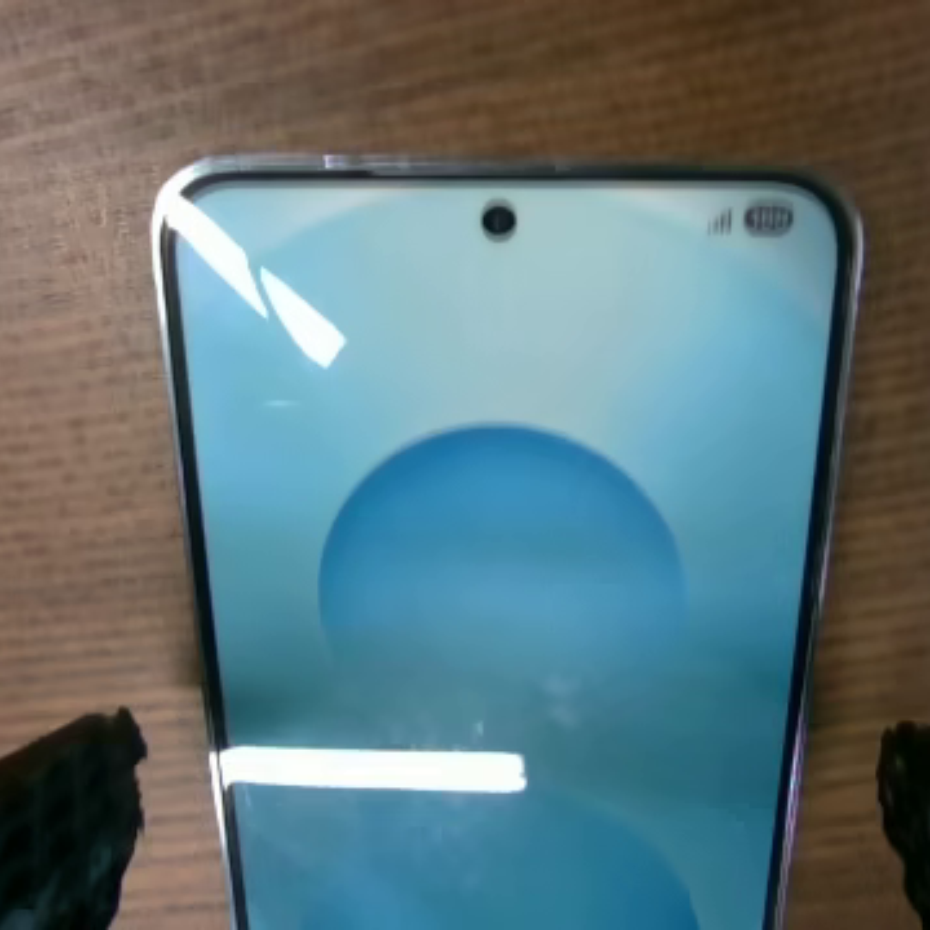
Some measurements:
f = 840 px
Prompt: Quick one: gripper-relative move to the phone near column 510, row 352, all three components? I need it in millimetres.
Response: 1 millimeter left, 43 millimeters up, 16 millimeters forward

